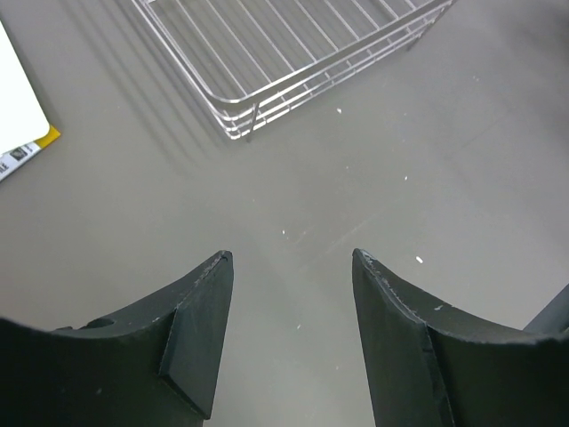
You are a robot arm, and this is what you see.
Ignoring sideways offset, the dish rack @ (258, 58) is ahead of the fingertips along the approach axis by 12.4 in.
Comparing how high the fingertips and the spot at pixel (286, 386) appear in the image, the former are higher.
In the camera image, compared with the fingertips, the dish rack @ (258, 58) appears higher.
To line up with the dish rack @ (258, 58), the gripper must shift left.
